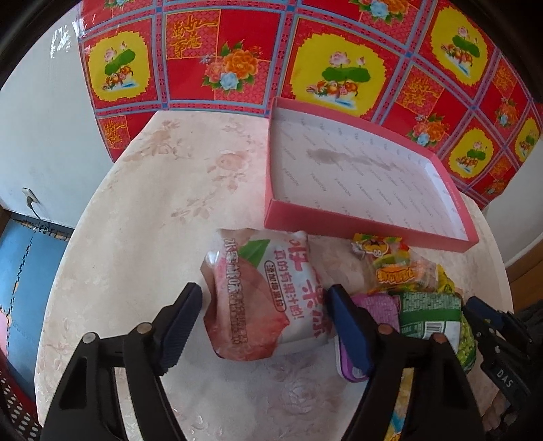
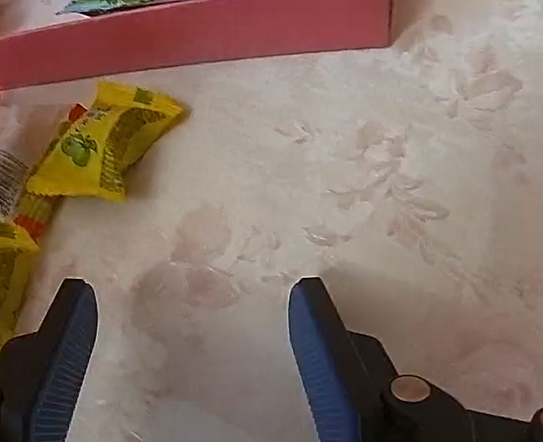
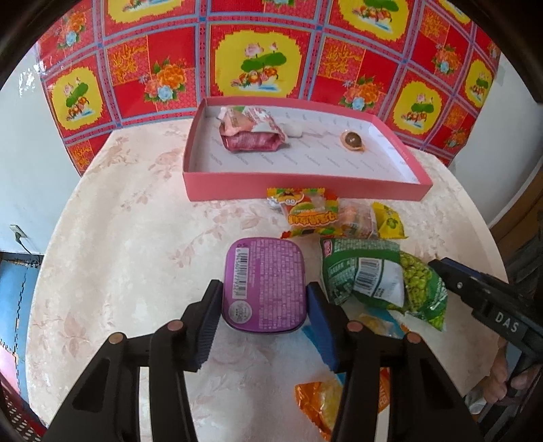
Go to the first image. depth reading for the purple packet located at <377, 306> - 11.3 cm
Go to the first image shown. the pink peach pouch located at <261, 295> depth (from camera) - 9.6 cm
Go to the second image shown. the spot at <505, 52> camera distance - 15.7 cm
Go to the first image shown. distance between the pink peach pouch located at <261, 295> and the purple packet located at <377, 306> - 7.8 cm
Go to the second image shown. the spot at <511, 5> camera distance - 16.4 cm
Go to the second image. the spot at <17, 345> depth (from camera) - 8.9 cm
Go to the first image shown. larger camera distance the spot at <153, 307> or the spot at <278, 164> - The spot at <278, 164>
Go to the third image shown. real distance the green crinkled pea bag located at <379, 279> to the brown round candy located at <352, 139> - 21.4 cm
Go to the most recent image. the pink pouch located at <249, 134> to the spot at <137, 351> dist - 20.1 cm
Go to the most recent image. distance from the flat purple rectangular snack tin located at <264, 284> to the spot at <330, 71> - 29.5 cm
